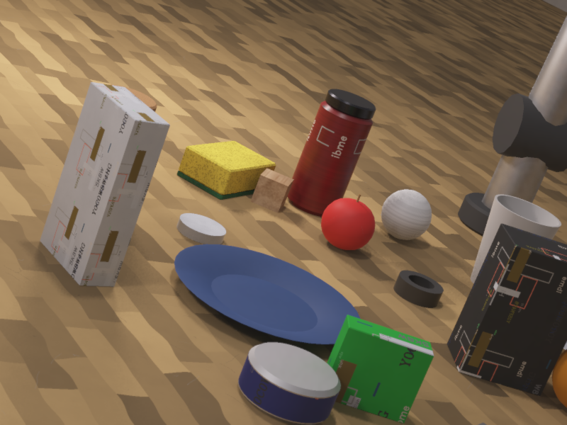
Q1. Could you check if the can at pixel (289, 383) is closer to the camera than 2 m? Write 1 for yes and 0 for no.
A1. 1

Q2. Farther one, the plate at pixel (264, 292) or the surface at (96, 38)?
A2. Of the plate at pixel (264, 292) and the surface at (96, 38), the one sitting further away is the surface at (96, 38).

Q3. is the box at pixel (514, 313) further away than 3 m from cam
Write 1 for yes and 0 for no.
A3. 0

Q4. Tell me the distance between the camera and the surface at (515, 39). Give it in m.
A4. The depth of the surface at (515, 39) is 3.89 m.

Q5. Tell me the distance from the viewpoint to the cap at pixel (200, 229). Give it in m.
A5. In camera coordinates, the cap at pixel (200, 229) has a depth of 1.37 m.

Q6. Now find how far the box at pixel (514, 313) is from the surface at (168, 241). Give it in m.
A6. The Euclidean distance from the surface at (168, 241) to the box at pixel (514, 313) measures 0.37 m.

